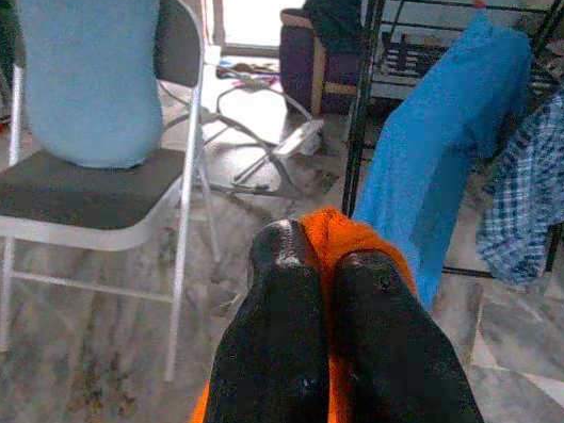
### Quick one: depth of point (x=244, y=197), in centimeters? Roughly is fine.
150 centimeters

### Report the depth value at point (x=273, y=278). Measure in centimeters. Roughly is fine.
7 centimeters

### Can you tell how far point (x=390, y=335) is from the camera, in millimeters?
62 millimeters

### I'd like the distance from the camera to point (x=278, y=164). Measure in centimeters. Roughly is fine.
141 centimeters

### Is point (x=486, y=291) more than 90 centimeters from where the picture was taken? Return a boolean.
True

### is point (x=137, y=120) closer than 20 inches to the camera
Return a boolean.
False

